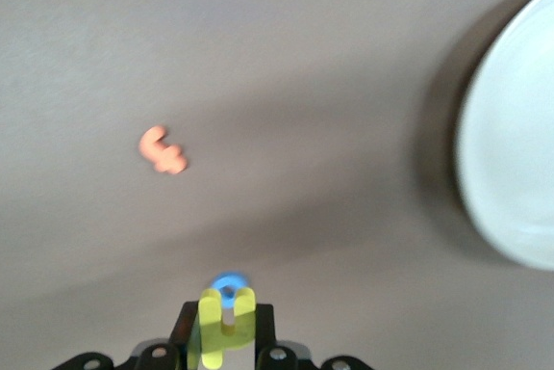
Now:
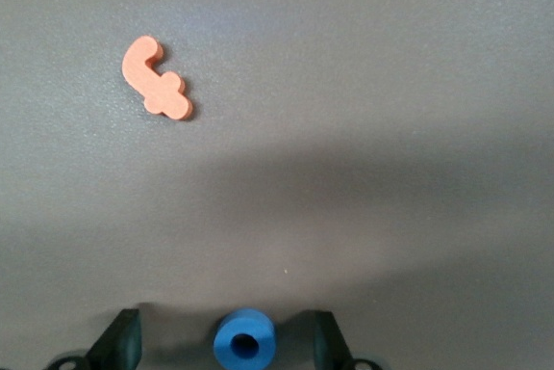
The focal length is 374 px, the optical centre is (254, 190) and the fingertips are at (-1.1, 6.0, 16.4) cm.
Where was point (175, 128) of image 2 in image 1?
[175, 177]
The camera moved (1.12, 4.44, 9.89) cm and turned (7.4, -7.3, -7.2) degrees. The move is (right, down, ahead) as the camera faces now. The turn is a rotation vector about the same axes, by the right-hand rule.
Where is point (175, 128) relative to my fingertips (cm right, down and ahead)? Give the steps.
Same point in image 1: (175, 177)
Lens distortion: small
Without the rotation = (175, 177) rotated by (-7.4, 7.3, 7.2) degrees = (223, 218)
Parallax in y = 218 - 128 = 90 px
Pixels from centre = 218 - 190 = 28 px
Depth = (focal length * move down - pixels from centre * move ahead) / parallax = (374 * 4.44 - 28 * 9.89) / 90 = (1660.56 - 276.92) / 90 = 1383.64 / 90 = 15.4 cm
Right of the camera = (x - centre x) * depth / focal length = (175 - 254) * 15.4 / 374 = -3.3 cm
Down from the camera = (y - centre y) * depth / focal length = (128 - 190) * 15.4 / 374 = -2.6 cm
Offset = (right, down, depth) - fingertips = (-3.3, -2.6, 15.4) - (-1.1, 6.0, 16.4) = (-2.2, -8.6, -1.0) cm
Between the fingers? no
